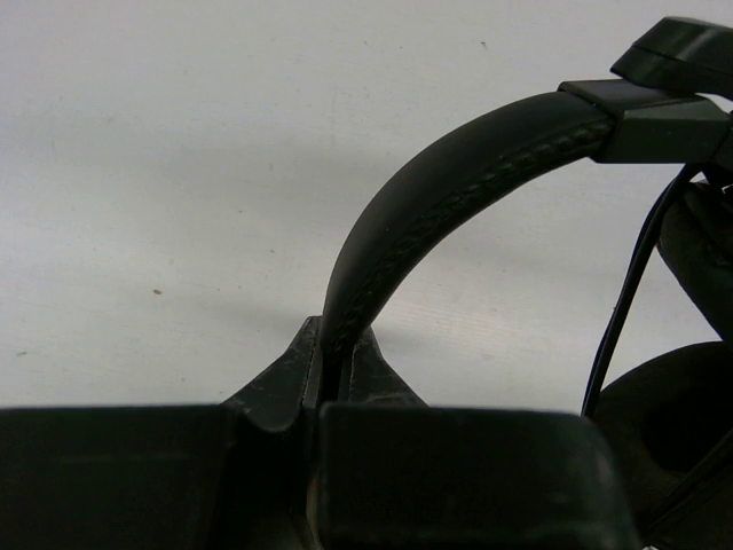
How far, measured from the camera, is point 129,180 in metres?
0.408

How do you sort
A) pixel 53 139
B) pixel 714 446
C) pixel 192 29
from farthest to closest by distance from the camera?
pixel 192 29 → pixel 53 139 → pixel 714 446

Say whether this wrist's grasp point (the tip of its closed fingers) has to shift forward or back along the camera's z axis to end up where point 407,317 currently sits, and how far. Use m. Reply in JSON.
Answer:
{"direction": "forward", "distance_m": 0.264}

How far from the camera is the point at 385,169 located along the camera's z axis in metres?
0.435

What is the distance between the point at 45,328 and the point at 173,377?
0.117 meters

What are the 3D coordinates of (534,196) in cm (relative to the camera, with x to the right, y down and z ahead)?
(17.6, -8.3, 44.6)

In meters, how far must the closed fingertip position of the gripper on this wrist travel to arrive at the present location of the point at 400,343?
0.266

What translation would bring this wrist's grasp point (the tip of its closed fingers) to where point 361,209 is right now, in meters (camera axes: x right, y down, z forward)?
(0.009, -0.083, 0.277)

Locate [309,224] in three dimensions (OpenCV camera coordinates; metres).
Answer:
(-0.045, -0.051, 0.419)

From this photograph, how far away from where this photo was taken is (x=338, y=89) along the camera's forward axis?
444 millimetres

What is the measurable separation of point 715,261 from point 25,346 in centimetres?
45.9

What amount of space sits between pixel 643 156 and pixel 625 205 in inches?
16.82

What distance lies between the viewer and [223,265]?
1.327ft

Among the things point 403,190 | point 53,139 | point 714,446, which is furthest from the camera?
point 53,139

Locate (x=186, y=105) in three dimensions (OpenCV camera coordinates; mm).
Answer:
(-164, -165, 425)

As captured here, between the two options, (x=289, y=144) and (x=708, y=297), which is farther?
(x=289, y=144)

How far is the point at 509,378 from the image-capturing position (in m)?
0.414

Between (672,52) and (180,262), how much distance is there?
1.264 ft

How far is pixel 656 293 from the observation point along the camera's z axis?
0.442 meters

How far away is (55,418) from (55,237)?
0.437 meters

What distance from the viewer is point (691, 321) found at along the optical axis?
0.441 meters

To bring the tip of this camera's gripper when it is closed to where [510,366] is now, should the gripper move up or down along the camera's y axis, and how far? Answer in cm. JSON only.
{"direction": "down", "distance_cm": 6.4}

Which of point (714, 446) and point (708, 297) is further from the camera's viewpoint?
point (714, 446)

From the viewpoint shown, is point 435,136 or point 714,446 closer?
point 714,446

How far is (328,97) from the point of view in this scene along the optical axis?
0.441m

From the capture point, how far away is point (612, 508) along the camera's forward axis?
3.0 cm

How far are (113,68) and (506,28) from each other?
400 millimetres
